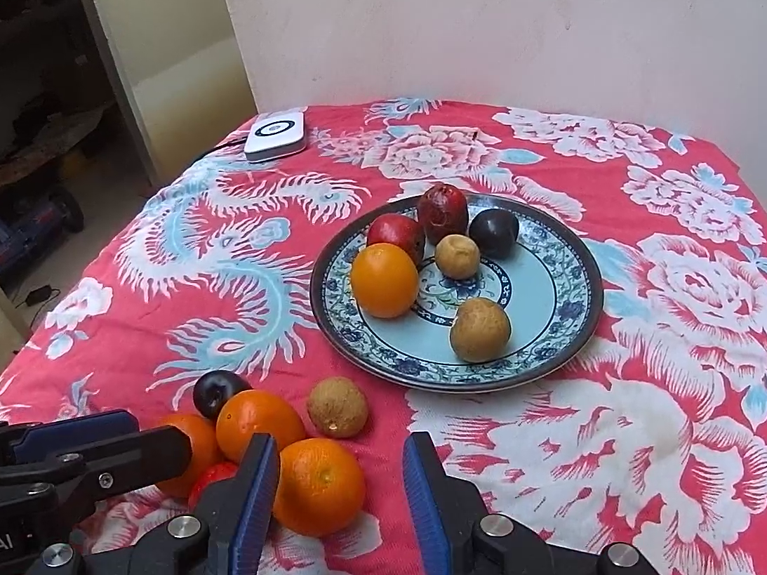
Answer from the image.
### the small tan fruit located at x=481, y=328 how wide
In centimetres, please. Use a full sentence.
In reality, the small tan fruit located at x=481, y=328 is 2.4 cm wide.

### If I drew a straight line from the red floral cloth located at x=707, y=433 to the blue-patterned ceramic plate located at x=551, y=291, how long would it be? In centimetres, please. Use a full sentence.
Measured point to point, the red floral cloth located at x=707, y=433 and the blue-patterned ceramic plate located at x=551, y=291 are 10.7 cm apart.

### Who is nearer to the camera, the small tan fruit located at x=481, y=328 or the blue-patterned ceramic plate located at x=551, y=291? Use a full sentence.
Measured from the camera, the closer of the small tan fruit located at x=481, y=328 and the blue-patterned ceramic plate located at x=551, y=291 is the small tan fruit.

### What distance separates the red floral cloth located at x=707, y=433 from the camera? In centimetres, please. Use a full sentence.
The depth of the red floral cloth located at x=707, y=433 is 13.2 cm.

